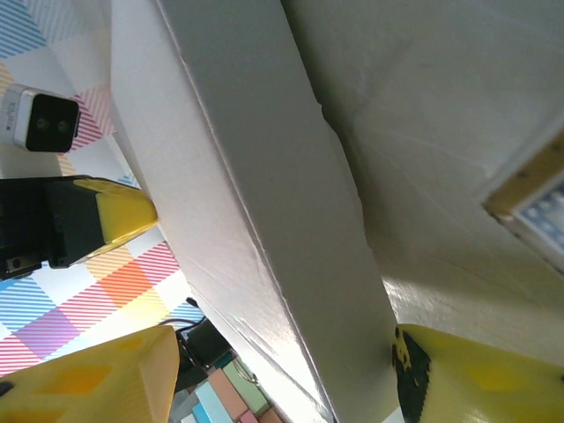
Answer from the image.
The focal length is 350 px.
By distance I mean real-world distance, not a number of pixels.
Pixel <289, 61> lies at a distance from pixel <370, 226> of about 2.1 inches.
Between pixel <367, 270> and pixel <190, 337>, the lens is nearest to pixel <367, 270>.
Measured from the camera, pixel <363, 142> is 3.4 inches away.
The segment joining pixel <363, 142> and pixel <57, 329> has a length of 33.0 inches.
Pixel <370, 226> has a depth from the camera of 4.1 inches.
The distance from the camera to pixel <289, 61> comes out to 3.2 inches.
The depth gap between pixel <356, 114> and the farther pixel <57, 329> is 25.0 inches.
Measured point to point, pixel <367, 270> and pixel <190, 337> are 19.9 inches apart.
